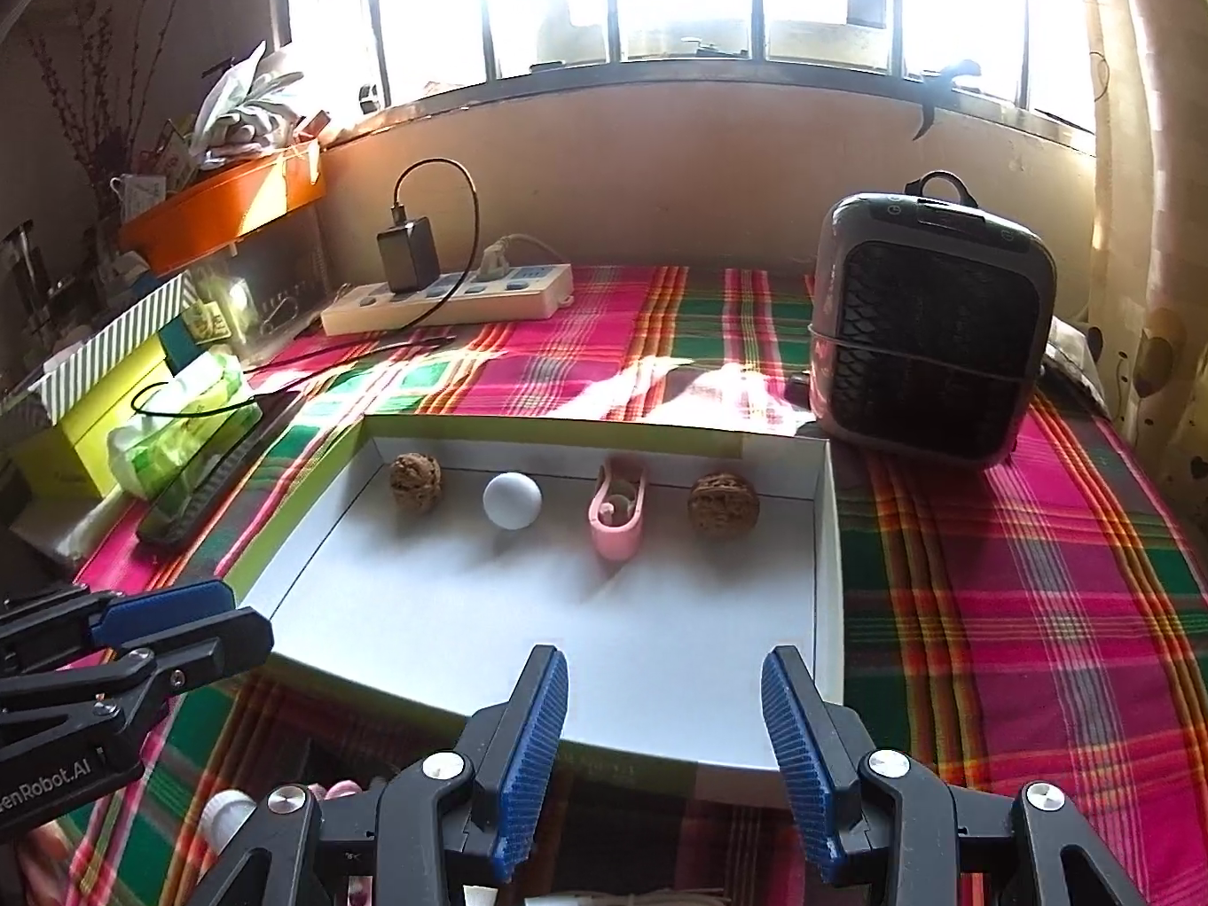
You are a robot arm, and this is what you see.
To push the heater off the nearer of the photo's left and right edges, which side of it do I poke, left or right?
left

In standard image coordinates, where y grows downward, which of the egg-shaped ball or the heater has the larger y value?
the egg-shaped ball

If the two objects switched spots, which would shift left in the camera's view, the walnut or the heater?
the heater

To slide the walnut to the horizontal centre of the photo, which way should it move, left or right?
right

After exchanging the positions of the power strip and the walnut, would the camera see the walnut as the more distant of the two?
yes

